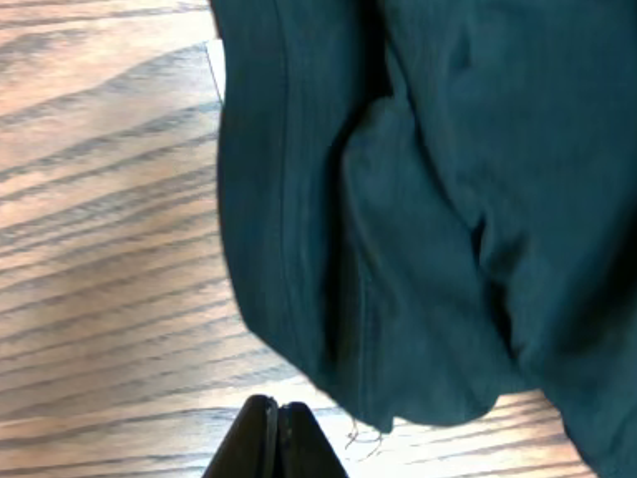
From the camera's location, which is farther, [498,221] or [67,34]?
[498,221]

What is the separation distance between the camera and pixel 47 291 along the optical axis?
163 mm

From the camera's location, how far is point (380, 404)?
0.592 feet

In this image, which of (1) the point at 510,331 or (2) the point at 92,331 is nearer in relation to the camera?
(2) the point at 92,331

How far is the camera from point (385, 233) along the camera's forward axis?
0.575ft

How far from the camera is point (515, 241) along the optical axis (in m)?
0.188

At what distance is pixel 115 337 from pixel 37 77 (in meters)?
0.084

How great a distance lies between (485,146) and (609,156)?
0.155 ft

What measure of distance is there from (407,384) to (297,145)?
8.6 centimetres

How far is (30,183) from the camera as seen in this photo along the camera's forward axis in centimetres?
16.0

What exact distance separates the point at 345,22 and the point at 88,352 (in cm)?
13.4

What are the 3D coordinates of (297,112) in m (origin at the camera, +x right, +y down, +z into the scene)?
(-0.007, -0.041, 0.172)

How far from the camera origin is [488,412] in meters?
0.197

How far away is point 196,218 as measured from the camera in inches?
6.71

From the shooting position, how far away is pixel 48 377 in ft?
0.543

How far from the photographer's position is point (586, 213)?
0.194 meters

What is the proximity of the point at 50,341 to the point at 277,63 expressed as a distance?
0.114 meters

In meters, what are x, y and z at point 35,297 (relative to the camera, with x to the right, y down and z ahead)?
(-0.089, 0.018, 0.163)

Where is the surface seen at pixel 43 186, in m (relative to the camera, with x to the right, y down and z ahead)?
(-0.085, -0.016, 0.161)

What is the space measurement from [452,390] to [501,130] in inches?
3.51
